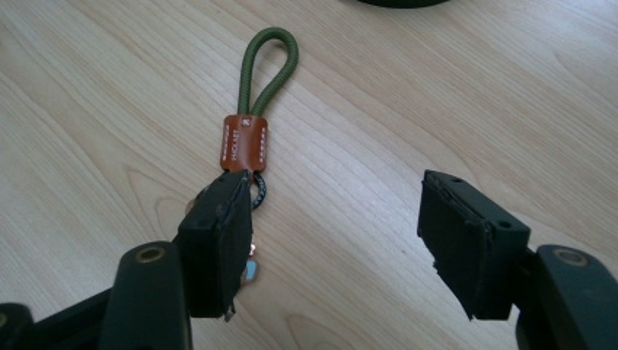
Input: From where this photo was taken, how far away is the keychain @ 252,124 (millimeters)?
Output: 182 millimeters
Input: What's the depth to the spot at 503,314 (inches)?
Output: 2.8 inches
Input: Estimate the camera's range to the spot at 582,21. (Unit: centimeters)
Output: 20.8 centimeters
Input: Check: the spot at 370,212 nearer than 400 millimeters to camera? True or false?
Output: True
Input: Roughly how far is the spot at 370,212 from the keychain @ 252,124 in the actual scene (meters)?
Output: 0.084 meters
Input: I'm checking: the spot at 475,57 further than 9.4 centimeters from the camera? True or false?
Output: True
